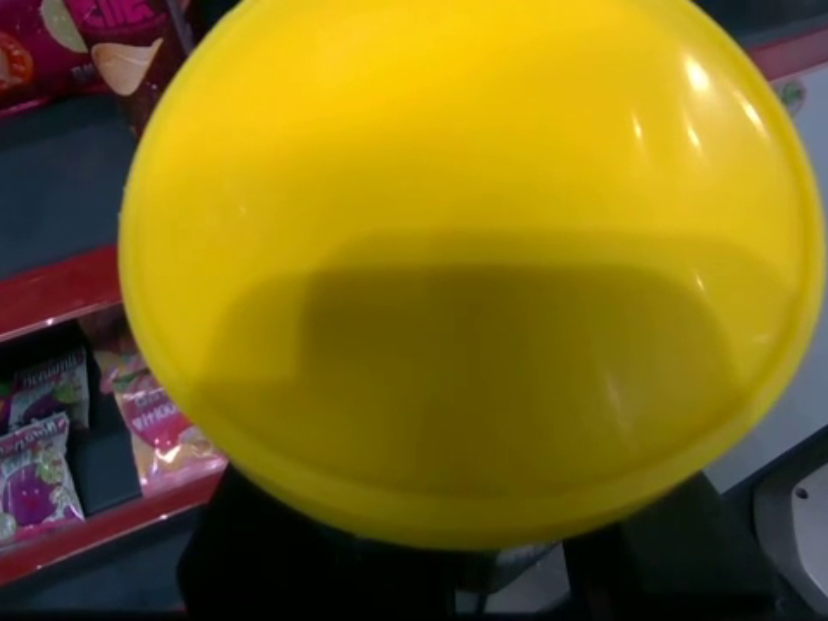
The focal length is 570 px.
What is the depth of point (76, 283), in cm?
37.6
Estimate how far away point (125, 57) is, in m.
0.352
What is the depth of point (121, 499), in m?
0.691
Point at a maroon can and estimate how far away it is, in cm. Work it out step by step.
Pixel: (135, 35)
Edges: (97, 70), (184, 28)
Size in the image = √((184 − 97)² + (70 − 28)²) = 97 px
Actual size ≈ 6.3 cm
Depth = focal length × actual size ÷ size in the image = 570 × 6.3 ÷ 97 = 37.0 cm
